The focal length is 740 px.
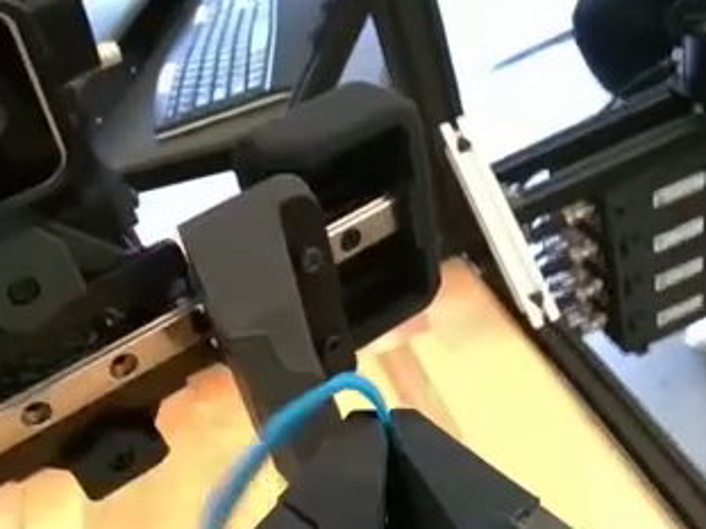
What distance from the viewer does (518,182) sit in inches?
25.37

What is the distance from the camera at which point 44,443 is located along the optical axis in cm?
15.3

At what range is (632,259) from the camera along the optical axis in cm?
63.9

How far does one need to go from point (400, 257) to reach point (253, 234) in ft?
0.20

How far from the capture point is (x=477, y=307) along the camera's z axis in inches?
21.49

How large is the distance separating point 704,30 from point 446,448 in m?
0.58

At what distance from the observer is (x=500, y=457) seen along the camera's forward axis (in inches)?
17.24

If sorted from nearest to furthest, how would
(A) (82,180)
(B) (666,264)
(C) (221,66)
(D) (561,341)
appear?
(A) (82,180) → (D) (561,341) → (B) (666,264) → (C) (221,66)

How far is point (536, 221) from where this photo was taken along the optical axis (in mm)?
619

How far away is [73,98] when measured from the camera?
14.9cm

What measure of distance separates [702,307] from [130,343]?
2.117 feet

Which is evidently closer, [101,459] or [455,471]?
[455,471]

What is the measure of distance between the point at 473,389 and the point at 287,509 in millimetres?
427

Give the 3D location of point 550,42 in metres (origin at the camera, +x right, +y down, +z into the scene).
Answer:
(0.737, -0.831, 2.866)

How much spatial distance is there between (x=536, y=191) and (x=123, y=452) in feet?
1.63

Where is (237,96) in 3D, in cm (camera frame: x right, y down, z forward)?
(-11.9, -17.0, 75.5)

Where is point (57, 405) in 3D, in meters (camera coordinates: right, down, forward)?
(-0.061, 0.029, 0.147)

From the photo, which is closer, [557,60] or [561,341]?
[561,341]

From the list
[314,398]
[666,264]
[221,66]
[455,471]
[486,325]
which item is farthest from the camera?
[221,66]

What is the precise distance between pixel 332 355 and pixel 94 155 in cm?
6.7

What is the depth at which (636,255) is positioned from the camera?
63.9 centimetres

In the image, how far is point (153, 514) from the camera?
47.6cm

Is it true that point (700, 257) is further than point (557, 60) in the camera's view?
No
